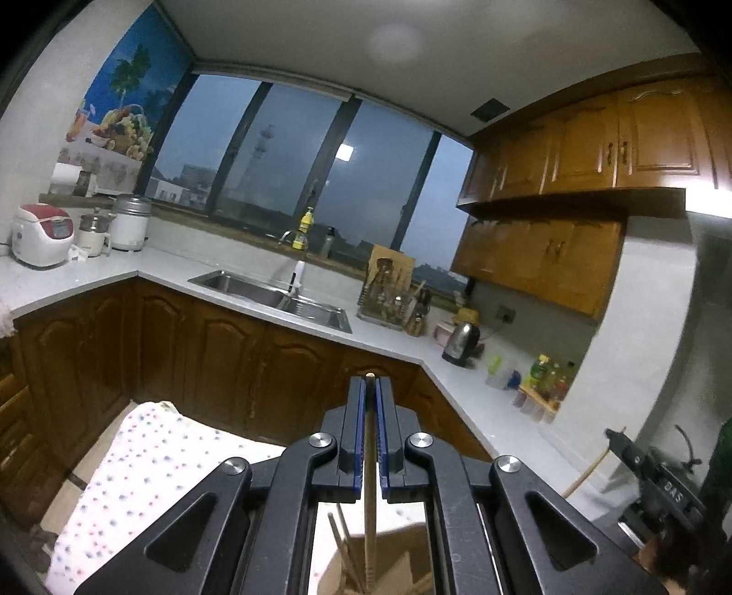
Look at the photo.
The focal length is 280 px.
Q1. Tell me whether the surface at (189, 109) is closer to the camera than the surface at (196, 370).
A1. No

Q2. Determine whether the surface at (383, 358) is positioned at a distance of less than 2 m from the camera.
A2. Yes

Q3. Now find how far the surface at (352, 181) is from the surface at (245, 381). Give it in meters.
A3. That's roughly 1.41 m.

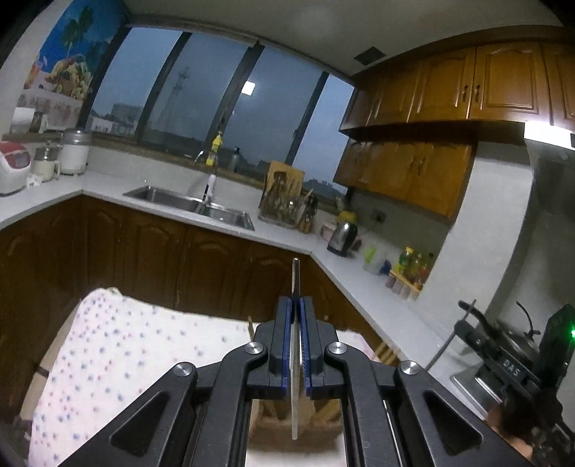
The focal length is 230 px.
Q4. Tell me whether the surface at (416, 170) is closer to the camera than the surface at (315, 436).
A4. No

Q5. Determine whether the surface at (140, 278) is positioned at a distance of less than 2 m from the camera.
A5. Yes

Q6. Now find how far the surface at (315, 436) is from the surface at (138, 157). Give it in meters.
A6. That's roughly 1.83 m.

